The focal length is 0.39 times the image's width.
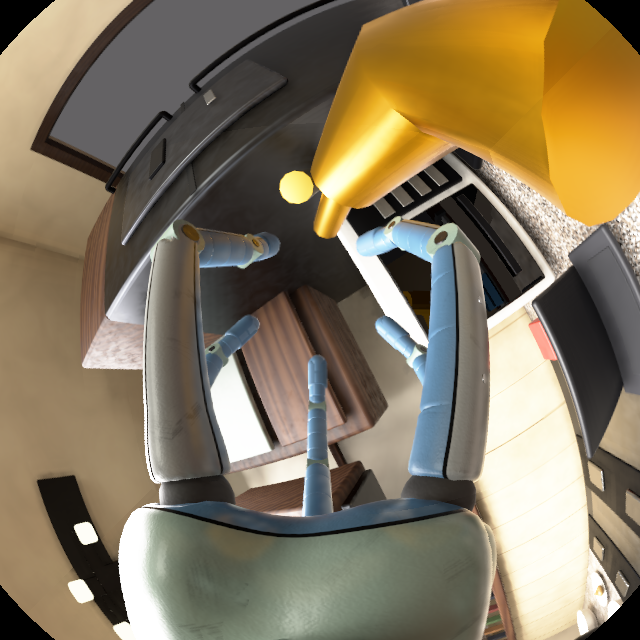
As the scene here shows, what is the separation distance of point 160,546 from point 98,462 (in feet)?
5.54

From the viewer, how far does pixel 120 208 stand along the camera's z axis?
63.9 cm

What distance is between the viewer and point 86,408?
965 mm

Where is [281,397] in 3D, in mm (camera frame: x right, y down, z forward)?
(-139, 280, 870)

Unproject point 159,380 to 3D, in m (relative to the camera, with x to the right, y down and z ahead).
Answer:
(-0.031, 0.012, 0.040)

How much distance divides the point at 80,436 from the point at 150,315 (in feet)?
5.50

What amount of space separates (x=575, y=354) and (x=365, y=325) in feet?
3.62

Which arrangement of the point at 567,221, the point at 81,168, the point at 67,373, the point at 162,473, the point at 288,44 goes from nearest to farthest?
the point at 162,473, the point at 567,221, the point at 288,44, the point at 81,168, the point at 67,373

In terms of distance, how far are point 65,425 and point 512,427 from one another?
2.09m

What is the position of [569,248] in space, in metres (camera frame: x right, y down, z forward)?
(0.511, -0.146, 0.314)

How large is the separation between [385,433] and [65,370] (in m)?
1.93

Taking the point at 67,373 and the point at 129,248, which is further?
the point at 67,373

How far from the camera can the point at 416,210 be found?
1.662ft

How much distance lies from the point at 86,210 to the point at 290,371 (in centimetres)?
174.3

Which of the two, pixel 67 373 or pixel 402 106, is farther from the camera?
pixel 67 373

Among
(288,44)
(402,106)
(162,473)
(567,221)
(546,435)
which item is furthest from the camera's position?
(546,435)

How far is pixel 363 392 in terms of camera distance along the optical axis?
851 millimetres

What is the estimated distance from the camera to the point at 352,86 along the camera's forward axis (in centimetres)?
10.4

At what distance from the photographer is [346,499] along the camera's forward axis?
62.3cm

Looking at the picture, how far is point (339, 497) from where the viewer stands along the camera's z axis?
24.47 inches

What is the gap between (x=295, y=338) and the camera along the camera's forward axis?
0.88 metres

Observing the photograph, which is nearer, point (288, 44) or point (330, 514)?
point (330, 514)

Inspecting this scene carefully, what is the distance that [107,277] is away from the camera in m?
0.57
